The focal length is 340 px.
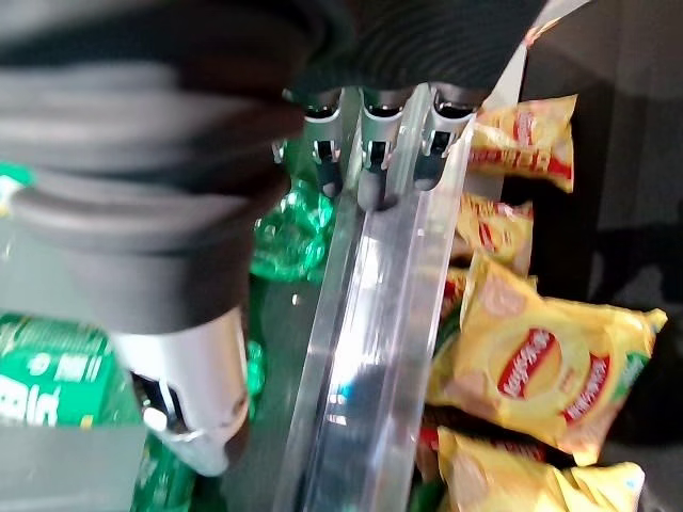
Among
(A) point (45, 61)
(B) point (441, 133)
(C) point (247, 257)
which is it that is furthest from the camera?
(B) point (441, 133)

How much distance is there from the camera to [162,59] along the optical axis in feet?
0.127

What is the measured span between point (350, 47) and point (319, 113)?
0.062 metres

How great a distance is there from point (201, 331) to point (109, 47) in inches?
1.66

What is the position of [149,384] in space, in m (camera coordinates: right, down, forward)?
(-0.033, 0.021, 0.064)

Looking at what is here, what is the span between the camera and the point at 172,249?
5.0 centimetres

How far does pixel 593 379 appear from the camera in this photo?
304 millimetres

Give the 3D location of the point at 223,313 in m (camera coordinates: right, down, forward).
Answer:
(-0.019, 0.007, 0.062)

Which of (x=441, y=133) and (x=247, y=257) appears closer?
(x=247, y=257)

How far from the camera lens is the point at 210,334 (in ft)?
0.203

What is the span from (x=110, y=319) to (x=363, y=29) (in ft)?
0.244

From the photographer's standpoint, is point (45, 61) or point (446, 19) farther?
point (446, 19)

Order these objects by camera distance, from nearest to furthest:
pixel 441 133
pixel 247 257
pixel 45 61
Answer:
pixel 45 61 → pixel 247 257 → pixel 441 133

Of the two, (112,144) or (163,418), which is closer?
(112,144)

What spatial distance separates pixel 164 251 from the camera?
0.163 feet

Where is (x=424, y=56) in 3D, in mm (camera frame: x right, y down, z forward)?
(23, -51, 80)

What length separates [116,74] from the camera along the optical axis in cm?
3.9

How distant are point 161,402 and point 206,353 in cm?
1.5

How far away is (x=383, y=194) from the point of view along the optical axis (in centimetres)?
15.7

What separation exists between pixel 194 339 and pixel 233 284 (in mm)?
12

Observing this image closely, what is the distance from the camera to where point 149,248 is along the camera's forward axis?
0.160 ft

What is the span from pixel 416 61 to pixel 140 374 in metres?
0.092

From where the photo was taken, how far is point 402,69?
0.084 meters
